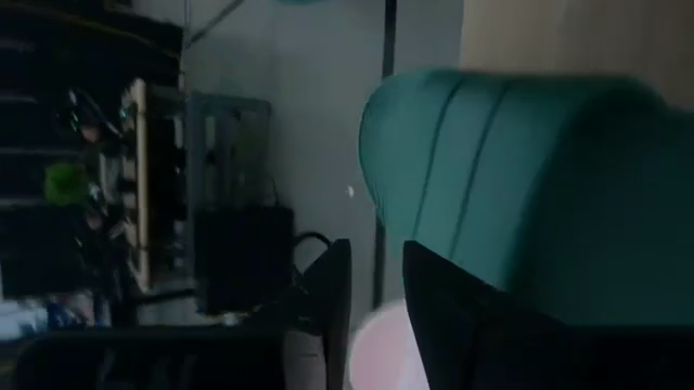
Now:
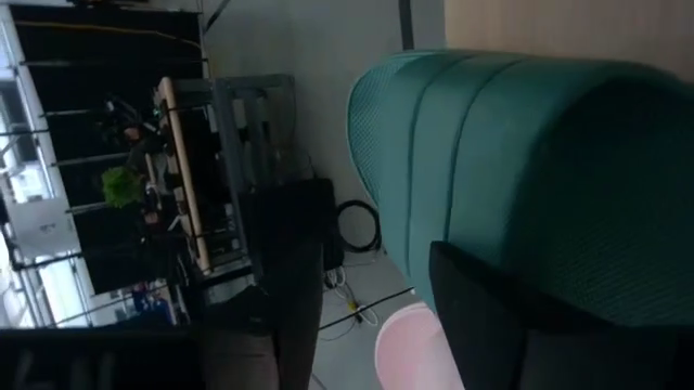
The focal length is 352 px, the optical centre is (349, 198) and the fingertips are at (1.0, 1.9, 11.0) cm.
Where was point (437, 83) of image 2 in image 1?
[461, 93]
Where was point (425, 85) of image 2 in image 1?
[450, 93]
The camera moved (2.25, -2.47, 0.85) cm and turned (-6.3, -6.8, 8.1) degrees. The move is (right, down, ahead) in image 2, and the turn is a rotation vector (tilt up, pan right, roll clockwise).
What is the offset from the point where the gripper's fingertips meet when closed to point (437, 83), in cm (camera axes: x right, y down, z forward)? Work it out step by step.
In image 1: (461, 93)
Lens distortion: small
With the camera's turn undone = (461, 93) rotated by (6.3, 6.8, -8.1) degrees = (494, 24)
Disparity in y = 24 − 83 = -59 px
Pixels from centre = 24 − 198 = -174 px
Depth = (focal length × move down − pixels from centre × move ahead) / disparity = (352 × (-2.47) − (-174) × 0.85) / (-59) = (-869.44 − (-147.9)) / (-59) = -721.54 / (-59) = 12.2 cm
Right of the camera = (x − centre x) × depth / focal length = (437 − 349) × 12.2 / 352 = 3.0 cm
Down from the camera = (y − centre y) × depth / focal length = (83 − 198) × 12.2 / 352 = -4.0 cm
From the fingertips = (right, down, depth) − fingertips = (3.0, -4.0, 12.2) − (1.0, 1.9, 11.0) = (2.0, -5.9, 1.2) cm
Would closing now pinch that exact spot? no
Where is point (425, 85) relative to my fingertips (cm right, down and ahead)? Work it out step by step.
In image 1: (450, 93)
Lens distortion: small
With the camera's turn undone = (450, 93) rotated by (6.3, 6.8, -8.1) degrees = (482, 26)
Disparity in y = 26 − 85 = -59 px
Pixels from centre = 26 − 198 = -172 px
Depth = (focal length × move down − pixels from centre × move ahead) / disparity = (352 × (-2.47) − (-172) × 0.85) / (-59) = (-869.44 − (-146.2)) / (-59) = -723.24 / (-59) = 12.3 cm
Right of the camera = (x − centre x) × depth / focal length = (425 − 349) × 12.3 / 352 = 2.7 cm
Down from the camera = (y − centre y) × depth / focal length = (85 − 198) × 12.3 / 352 = -3.9 cm
From the fingertips = (right, down, depth) − fingertips = (2.7, -3.9, 12.3) − (1.0, 1.9, 11.0) = (1.7, -5.8, 1.3) cm
Would closing now pinch that exact spot? no
